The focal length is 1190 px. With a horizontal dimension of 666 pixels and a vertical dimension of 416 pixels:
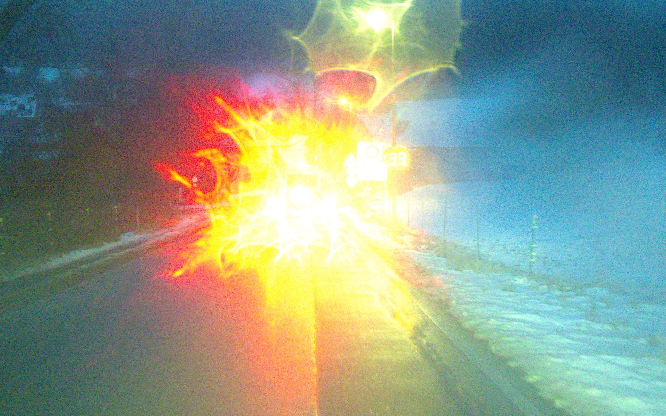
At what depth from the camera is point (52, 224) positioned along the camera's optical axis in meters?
34.7

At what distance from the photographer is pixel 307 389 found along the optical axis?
824 centimetres

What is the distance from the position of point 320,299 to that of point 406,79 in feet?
116

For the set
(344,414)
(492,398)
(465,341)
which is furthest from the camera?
(465,341)

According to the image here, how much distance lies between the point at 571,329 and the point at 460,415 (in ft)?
15.7

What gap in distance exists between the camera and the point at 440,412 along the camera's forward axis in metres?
7.55

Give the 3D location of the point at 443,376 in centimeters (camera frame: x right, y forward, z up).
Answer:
(83, 875, -127)

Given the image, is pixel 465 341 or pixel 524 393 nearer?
pixel 524 393

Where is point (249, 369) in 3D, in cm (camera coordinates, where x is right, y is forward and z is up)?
(-61, 891, -124)

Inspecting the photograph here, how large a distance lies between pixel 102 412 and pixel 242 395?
0.99 m

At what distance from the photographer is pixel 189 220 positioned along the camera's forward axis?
2337 inches

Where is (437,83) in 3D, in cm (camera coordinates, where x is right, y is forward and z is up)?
(450, 5016, 504)

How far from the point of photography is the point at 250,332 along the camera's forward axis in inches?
442

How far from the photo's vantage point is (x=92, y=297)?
16357mm

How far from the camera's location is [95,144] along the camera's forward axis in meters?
37.1

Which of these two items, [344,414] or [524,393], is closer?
[344,414]

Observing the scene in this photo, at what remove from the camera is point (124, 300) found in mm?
15037

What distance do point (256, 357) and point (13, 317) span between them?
5.29 metres

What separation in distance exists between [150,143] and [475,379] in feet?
139

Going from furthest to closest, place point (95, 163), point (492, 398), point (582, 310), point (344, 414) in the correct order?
point (95, 163) > point (582, 310) > point (492, 398) > point (344, 414)

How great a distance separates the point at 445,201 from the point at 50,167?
1797 centimetres

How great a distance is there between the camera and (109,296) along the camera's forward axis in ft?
52.9

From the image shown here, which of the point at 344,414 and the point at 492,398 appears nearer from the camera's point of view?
the point at 344,414
